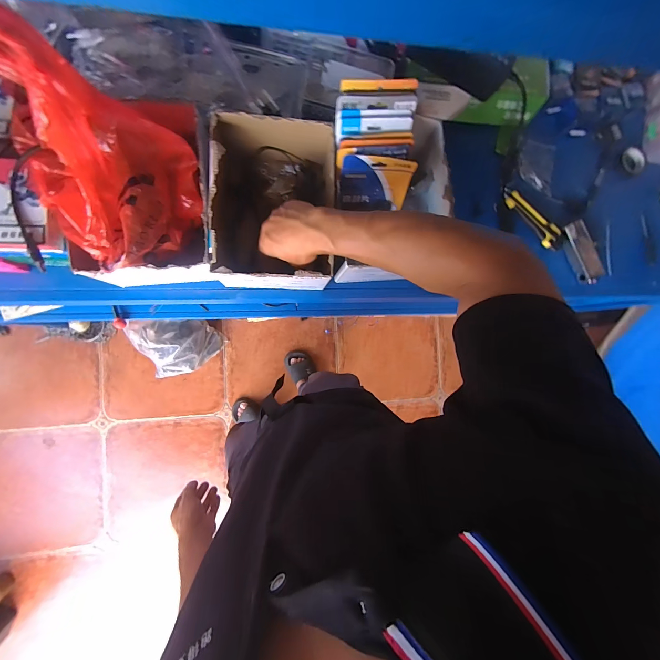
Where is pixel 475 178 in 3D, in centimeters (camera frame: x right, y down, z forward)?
(27.7, -28.7, 57.9)

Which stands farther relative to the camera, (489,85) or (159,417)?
(159,417)

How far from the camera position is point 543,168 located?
592 millimetres

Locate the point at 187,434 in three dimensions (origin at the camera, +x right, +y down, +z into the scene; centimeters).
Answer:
(-59.4, 43.8, 127.7)

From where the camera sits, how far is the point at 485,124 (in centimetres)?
58.5

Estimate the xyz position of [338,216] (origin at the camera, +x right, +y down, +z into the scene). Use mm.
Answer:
(10, -131, 352)

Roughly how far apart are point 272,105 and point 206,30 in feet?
0.397

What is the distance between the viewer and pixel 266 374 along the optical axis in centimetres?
133.5

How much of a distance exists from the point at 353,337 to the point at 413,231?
1081mm

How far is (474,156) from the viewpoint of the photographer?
1.914 feet

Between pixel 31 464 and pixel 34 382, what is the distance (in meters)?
0.313

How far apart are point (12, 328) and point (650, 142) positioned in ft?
6.561

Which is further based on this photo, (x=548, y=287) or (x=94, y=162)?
(x=94, y=162)

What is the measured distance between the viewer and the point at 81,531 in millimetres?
1208

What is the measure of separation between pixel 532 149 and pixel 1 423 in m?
1.889

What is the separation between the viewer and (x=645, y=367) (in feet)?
3.919

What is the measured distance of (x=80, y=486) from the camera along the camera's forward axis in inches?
47.58

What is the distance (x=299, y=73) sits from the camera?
46.5cm

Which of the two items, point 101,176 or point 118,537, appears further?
point 118,537

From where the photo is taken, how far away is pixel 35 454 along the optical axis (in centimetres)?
117.9

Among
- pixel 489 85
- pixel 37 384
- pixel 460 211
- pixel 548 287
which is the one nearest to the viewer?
pixel 548 287

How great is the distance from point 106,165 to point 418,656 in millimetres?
495

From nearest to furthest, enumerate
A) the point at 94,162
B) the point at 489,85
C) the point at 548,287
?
1. the point at 548,287
2. the point at 94,162
3. the point at 489,85
